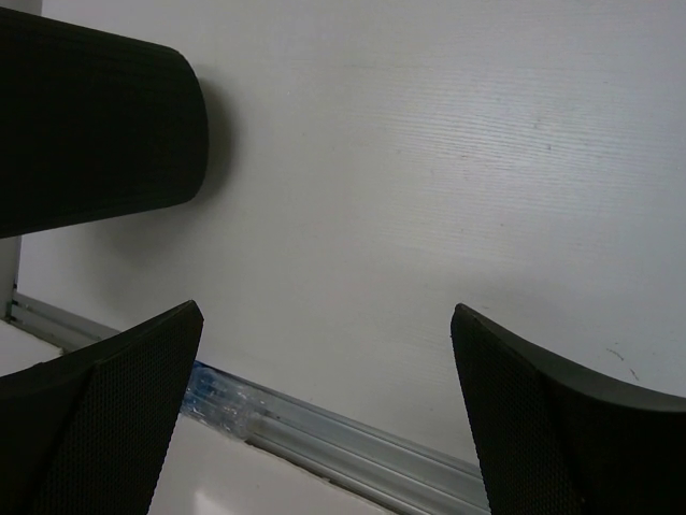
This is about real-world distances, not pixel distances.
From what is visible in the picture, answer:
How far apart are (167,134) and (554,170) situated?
37.5cm

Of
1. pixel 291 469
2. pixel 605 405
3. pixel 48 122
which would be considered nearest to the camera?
pixel 605 405

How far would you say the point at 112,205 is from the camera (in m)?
0.409

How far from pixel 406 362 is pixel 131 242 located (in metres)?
0.426

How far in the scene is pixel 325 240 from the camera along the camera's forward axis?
475mm

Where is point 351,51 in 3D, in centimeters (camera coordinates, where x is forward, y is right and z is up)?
(45.8, 0.9, 22.4)

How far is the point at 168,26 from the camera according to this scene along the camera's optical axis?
1.854ft

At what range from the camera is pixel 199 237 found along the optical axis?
0.550 meters

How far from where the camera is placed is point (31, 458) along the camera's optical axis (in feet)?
0.231

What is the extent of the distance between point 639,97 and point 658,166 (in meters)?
0.061

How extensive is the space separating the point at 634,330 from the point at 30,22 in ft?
1.834

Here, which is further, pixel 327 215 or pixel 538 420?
pixel 327 215

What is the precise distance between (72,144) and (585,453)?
422 millimetres

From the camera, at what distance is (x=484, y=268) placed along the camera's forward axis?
1.331 feet

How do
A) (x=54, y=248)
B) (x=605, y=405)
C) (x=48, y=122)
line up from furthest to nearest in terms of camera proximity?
(x=54, y=248) → (x=48, y=122) → (x=605, y=405)

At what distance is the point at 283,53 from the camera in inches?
19.42

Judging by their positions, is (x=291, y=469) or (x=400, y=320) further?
(x=291, y=469)

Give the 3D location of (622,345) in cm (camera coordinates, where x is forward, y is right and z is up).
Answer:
(36.0, 24.2, -7.6)

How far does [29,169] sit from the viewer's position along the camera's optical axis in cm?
33.9

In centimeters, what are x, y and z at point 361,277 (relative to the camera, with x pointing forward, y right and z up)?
(45.8, 2.1, -2.2)

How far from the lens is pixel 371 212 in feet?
1.484

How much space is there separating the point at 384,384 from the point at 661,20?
0.409 meters

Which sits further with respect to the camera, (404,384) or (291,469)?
(291,469)
